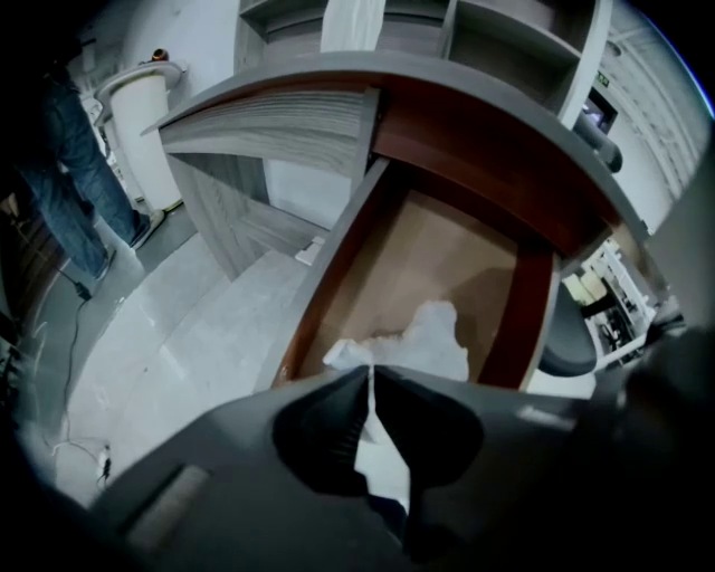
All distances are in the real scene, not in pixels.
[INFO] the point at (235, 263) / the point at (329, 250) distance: 0.890 m
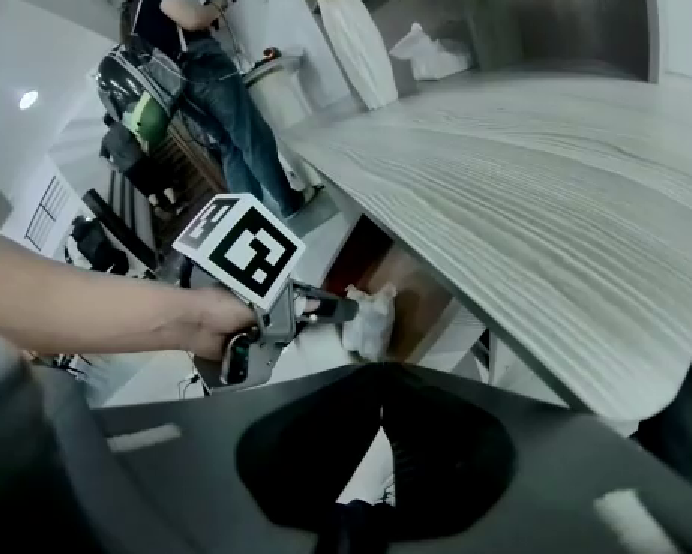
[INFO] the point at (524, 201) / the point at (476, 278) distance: 0.039 m
